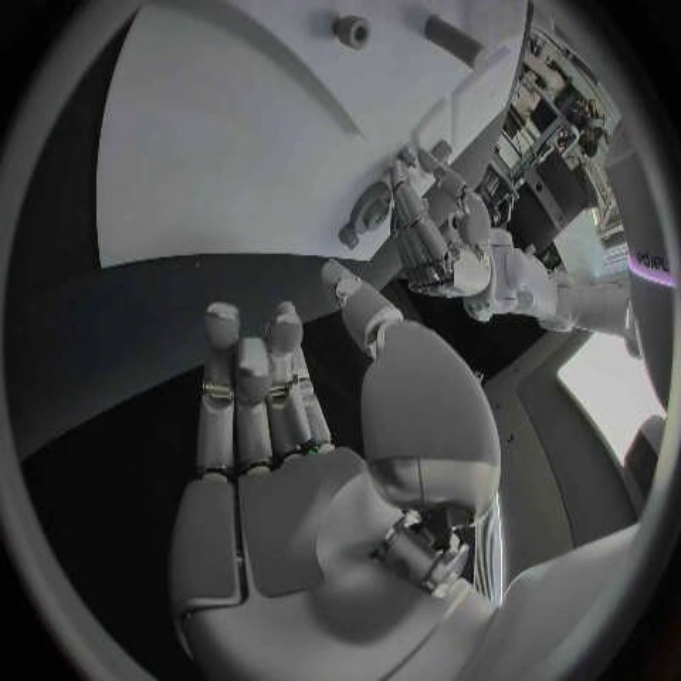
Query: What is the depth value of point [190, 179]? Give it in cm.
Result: ~7.2 cm
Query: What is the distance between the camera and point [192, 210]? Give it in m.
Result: ~0.085 m
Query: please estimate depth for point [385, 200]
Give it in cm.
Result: ~20.0 cm
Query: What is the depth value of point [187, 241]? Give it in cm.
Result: ~9.7 cm
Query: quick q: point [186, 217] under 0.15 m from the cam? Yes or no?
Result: yes
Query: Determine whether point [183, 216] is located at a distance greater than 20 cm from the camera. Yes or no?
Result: no
